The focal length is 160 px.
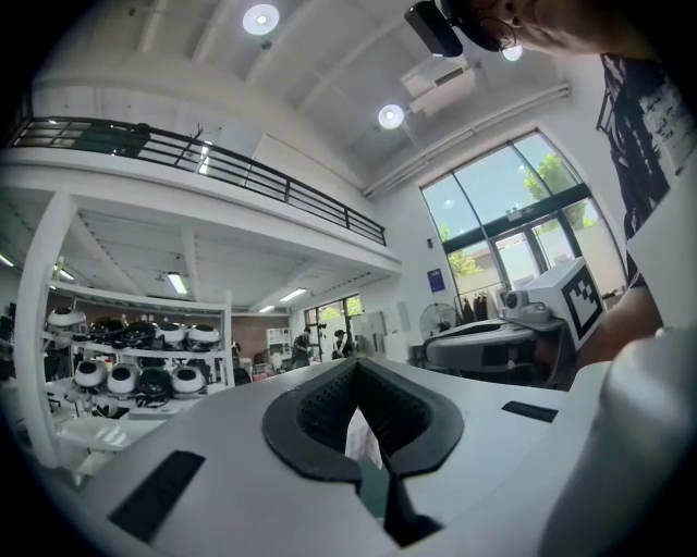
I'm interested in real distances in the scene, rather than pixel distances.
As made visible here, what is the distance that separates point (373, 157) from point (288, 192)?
3.40 metres

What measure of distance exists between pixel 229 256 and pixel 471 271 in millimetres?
4778

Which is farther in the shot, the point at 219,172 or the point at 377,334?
the point at 377,334

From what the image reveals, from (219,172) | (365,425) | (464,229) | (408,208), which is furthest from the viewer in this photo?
(408,208)

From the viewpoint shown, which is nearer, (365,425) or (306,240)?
(365,425)

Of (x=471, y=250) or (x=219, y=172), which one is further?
(x=471, y=250)

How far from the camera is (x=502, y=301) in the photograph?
2.24 meters

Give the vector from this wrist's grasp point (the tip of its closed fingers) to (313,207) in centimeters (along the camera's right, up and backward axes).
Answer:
(-74.8, 130.2, -265.2)

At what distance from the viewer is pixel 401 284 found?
3984 mm

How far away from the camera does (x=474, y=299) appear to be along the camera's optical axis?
2.66 metres

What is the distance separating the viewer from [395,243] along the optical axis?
13.883 ft

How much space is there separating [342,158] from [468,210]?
11.641ft

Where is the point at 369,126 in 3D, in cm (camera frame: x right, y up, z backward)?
(39.2, 396.4, -344.1)

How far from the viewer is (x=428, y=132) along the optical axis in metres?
3.34

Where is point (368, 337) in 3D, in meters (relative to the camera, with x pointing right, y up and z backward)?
(0.341, -1.489, -3.902)

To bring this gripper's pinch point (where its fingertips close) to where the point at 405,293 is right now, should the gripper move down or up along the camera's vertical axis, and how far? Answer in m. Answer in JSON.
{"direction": "down", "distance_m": 0.332}

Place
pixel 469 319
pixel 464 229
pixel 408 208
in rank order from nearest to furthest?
pixel 469 319 → pixel 464 229 → pixel 408 208

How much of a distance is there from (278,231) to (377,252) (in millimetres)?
2060

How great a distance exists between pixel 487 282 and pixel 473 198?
1988mm

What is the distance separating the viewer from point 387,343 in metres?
3.48

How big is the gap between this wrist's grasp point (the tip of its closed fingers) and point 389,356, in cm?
376.3

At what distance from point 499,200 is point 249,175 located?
4.85m

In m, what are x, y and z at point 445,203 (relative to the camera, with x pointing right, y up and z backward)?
(2.288, 1.845, -3.649)

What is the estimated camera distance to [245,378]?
1.98 metres

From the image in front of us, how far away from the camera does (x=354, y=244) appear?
2923mm

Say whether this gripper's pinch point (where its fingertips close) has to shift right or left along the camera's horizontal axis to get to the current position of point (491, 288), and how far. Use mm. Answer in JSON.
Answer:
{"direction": "right", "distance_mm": 2750}

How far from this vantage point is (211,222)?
135.2cm
